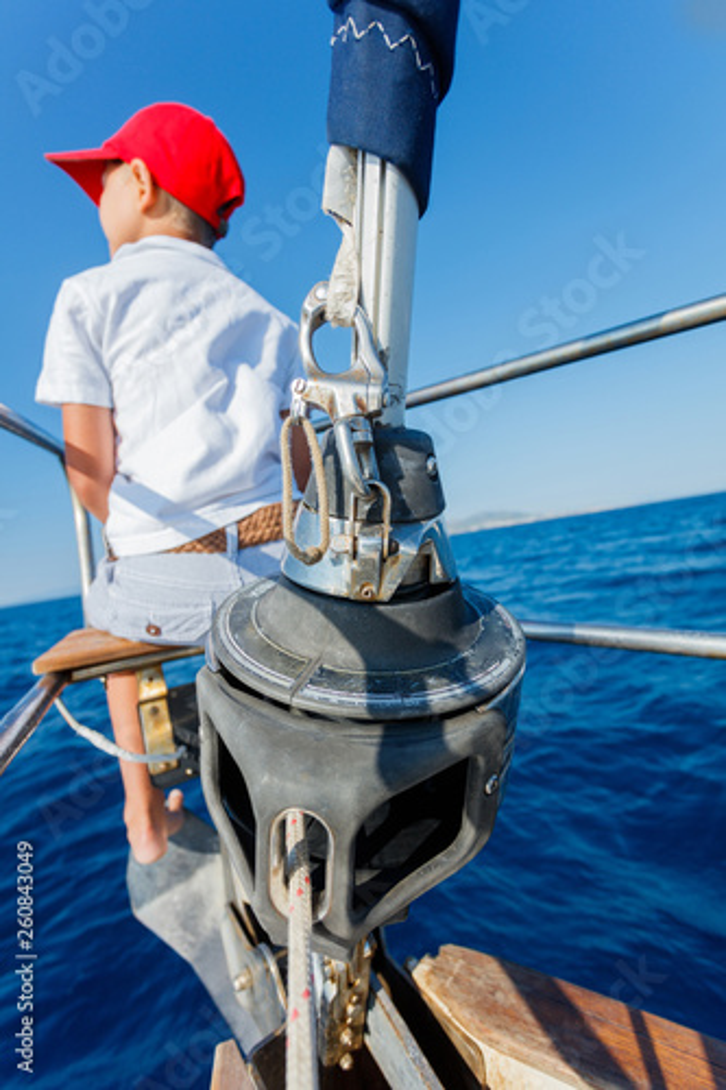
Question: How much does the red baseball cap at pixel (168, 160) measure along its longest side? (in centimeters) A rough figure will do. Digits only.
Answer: 25

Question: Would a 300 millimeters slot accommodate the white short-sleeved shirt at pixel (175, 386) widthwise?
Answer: No

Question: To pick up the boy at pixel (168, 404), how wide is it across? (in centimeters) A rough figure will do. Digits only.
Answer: 31

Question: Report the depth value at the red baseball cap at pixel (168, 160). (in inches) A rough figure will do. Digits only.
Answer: 31

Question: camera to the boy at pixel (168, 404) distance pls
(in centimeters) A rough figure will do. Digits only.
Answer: 78

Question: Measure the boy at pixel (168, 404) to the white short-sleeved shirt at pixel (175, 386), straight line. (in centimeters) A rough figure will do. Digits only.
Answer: 2

